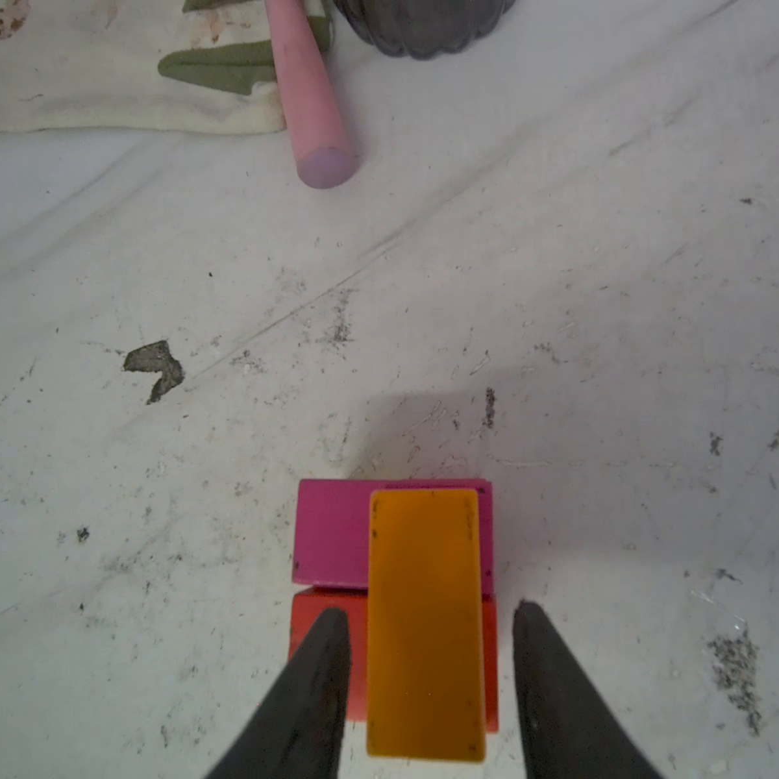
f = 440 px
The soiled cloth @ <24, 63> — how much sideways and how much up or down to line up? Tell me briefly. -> Roughly 0.226 m to the left and 0.125 m up.
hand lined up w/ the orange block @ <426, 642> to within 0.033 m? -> yes
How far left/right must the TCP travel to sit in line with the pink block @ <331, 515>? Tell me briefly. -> It's 0.028 m to the left.
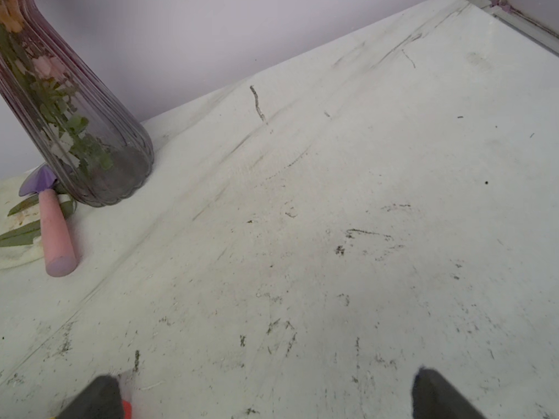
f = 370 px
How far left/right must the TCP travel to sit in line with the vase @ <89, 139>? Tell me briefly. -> It's 0.161 m to the left.
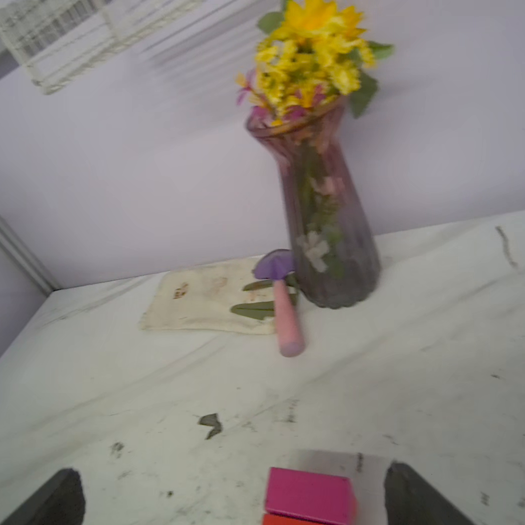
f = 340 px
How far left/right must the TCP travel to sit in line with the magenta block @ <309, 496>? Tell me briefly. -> It's 0.060 m to the right.
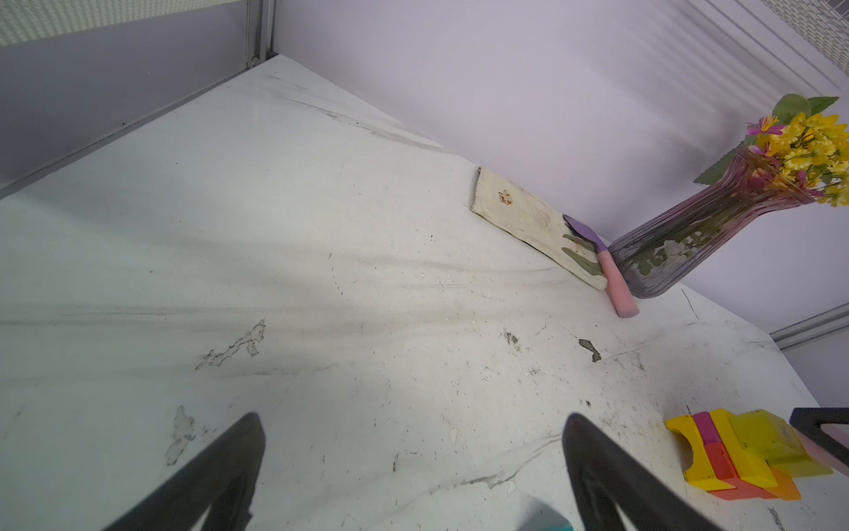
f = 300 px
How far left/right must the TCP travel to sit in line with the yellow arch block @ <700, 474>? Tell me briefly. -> It's 0.287 m to the right.
